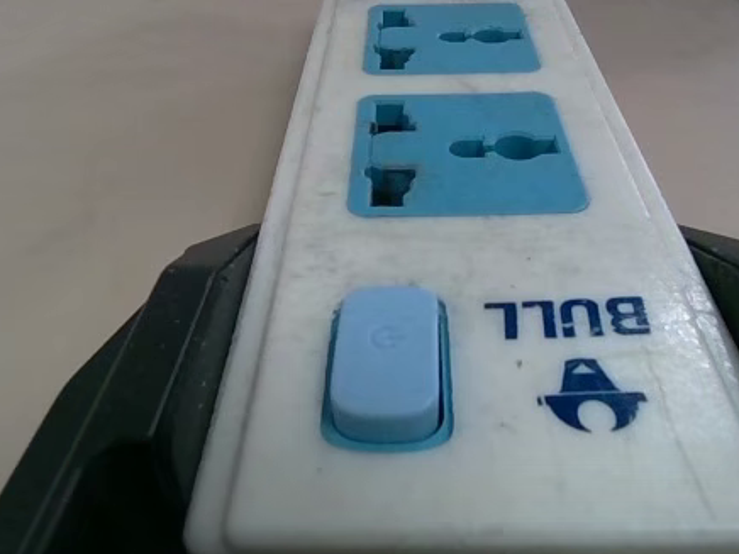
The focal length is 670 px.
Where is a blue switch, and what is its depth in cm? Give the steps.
Pixel: (385, 378)
Opposite edges: (329, 365), (444, 365)
Size in pixels = 444 − 329 = 115 px
Real size ≈ 1.2 cm
Distance from the camera = focal length × real size ÷ size in pixels = 670 × 1.2 ÷ 115 = 7.0 cm
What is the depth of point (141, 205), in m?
0.147
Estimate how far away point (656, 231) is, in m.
0.087
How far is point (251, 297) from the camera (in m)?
0.078
